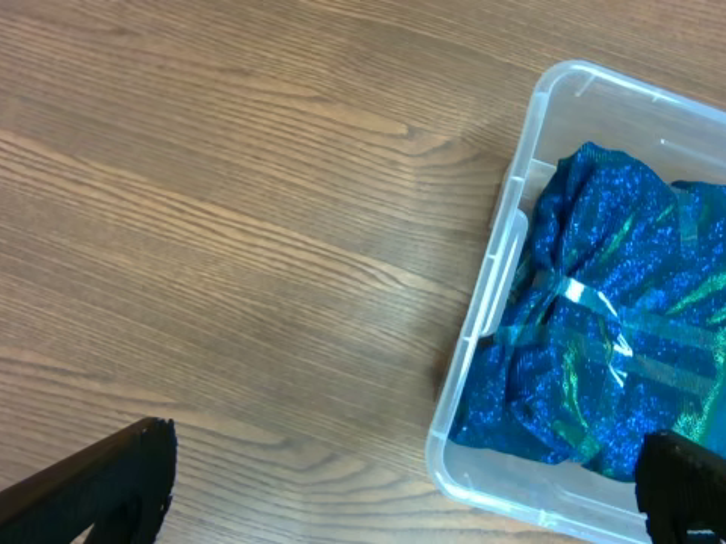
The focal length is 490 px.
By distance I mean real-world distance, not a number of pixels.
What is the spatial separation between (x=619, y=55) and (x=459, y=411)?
0.365m

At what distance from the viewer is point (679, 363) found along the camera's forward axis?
300 mm

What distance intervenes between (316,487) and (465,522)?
0.124 metres

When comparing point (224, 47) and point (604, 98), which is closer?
point (604, 98)

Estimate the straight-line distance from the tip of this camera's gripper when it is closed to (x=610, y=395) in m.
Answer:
0.252

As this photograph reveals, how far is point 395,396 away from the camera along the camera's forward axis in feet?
1.335

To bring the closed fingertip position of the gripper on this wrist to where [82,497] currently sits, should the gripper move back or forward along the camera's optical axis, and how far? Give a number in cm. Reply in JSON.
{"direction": "back", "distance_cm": 2.1}

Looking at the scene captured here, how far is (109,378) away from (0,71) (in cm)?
27.9

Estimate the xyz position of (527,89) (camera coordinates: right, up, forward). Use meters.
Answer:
(0.150, 0.166, 0.434)

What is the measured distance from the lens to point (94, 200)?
1.420 ft

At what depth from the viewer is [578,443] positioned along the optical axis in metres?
0.294

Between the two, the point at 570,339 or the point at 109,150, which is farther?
the point at 109,150

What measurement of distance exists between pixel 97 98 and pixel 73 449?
0.958 ft

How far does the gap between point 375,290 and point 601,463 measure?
21.2cm

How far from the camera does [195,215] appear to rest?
1.405ft

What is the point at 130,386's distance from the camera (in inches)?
16.35

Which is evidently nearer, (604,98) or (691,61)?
(604,98)

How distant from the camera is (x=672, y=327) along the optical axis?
30.1cm

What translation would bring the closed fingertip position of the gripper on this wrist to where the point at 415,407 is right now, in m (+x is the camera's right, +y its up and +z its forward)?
(0.036, -0.078, 0.311)

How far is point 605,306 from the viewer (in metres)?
0.298

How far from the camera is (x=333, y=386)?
409 millimetres

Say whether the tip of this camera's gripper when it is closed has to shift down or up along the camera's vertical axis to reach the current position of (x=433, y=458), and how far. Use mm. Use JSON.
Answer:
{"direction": "down", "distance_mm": 74}

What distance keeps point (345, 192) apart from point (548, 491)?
278mm

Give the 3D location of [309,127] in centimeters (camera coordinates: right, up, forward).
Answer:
(-4.5, 12.6, 43.4)

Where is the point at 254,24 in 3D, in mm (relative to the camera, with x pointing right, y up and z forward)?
(-95, 220, 447)
